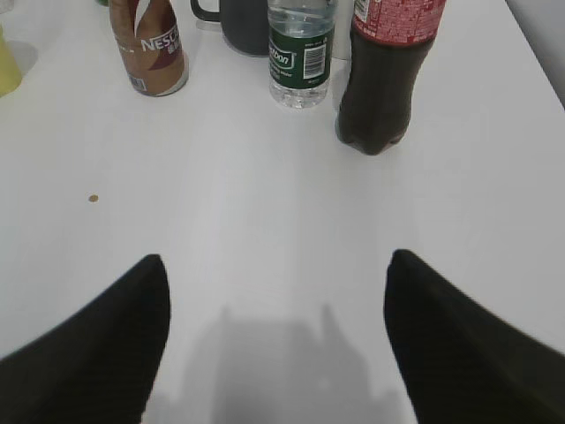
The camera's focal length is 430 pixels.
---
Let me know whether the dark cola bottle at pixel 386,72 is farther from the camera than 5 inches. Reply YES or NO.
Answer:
YES
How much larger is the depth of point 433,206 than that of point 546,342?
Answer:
I'd say 2.5 inches.
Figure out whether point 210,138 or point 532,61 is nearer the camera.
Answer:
The nearer one is point 210,138.
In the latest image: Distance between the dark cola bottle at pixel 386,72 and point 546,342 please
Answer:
About 7.9 inches.
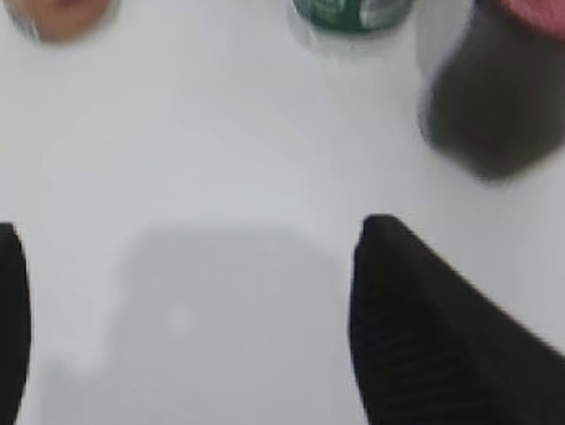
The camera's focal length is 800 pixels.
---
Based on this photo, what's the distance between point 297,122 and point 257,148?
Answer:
About 0.9 inches.
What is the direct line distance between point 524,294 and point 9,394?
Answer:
roughly 9.8 inches
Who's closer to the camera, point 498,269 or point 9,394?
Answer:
Point 9,394, it seems.
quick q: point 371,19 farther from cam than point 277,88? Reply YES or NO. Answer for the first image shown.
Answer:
NO
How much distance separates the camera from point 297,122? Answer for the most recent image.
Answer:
I'd estimate 13.8 inches.
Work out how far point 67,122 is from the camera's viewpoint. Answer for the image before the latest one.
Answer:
Its depth is about 15.6 inches.
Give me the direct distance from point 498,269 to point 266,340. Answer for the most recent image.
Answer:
It's about 3.7 inches.
